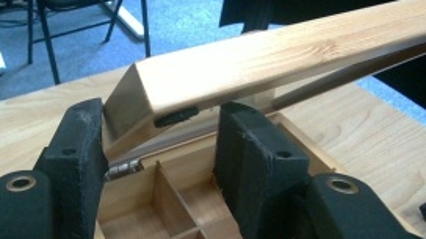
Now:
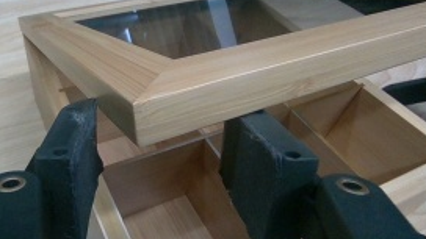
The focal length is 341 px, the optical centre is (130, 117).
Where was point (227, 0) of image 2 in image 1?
hidden
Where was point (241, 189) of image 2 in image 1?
on the gripper
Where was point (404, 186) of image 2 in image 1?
out of view
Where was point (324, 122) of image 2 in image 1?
out of view
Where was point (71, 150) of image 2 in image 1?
on the gripper
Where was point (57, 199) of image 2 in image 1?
on the gripper
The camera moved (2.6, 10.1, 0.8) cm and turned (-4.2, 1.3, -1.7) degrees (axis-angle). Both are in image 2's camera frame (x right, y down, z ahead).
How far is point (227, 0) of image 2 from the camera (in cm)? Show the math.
Same point in image 1: hidden, so can't triangulate
Estimated depth: about 33.7 cm
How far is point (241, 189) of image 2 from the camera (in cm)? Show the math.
Same point in image 1: it moves with the camera, so can't triangulate
Estimated depth: about 9.0 cm
